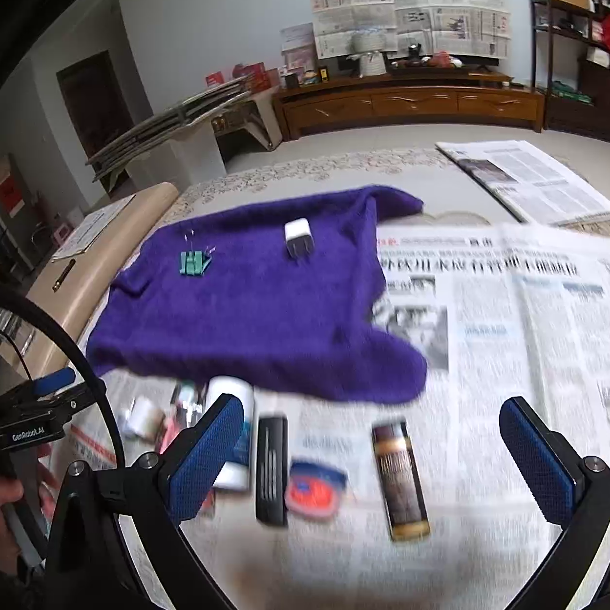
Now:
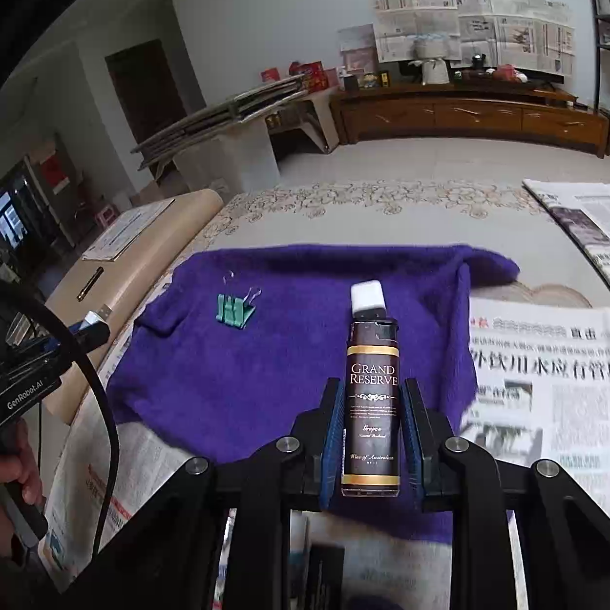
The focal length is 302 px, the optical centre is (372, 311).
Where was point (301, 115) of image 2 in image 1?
[245, 116]
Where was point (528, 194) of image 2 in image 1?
[440, 153]
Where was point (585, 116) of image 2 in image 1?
[521, 95]
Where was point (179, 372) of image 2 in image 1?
[150, 319]
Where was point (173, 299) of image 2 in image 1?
[141, 266]
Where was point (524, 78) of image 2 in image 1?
[459, 64]
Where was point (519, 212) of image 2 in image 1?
[430, 166]
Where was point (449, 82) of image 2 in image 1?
[385, 73]
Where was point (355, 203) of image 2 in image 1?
[291, 177]
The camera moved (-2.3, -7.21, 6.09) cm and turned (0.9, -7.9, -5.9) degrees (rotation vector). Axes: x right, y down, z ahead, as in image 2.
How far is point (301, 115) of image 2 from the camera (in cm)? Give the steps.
In image 1: (245, 116)
Lens distortion: too large to triangulate
Depth ~ 169.8 cm
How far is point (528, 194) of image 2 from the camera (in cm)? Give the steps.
In image 1: (440, 153)
Lens distortion: too large to triangulate
Depth ~ 36.6 cm
